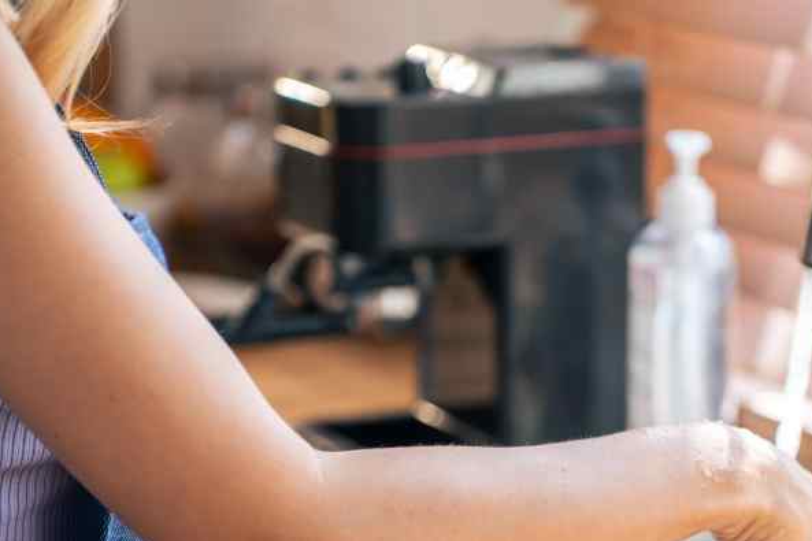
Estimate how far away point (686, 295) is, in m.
2.37
